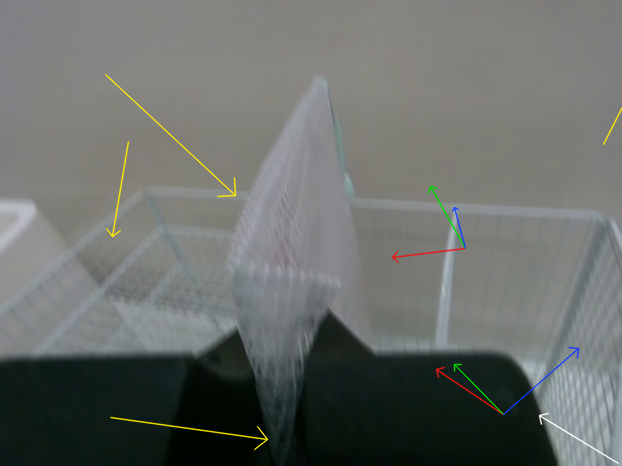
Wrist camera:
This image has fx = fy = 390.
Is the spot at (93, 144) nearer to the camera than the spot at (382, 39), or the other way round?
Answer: The spot at (382, 39) is closer to the camera.
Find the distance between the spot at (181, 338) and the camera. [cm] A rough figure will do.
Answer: Somewhere near 50 centimetres.
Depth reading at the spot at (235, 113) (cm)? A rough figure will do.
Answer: The spot at (235, 113) sits about 36 centimetres away.
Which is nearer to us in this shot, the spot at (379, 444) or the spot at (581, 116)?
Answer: Looks like the spot at (379, 444).
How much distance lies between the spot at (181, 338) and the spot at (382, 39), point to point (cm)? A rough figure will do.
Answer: Just about 42 centimetres.
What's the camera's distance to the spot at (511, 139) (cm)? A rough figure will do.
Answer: It's roughly 29 centimetres from the lens.
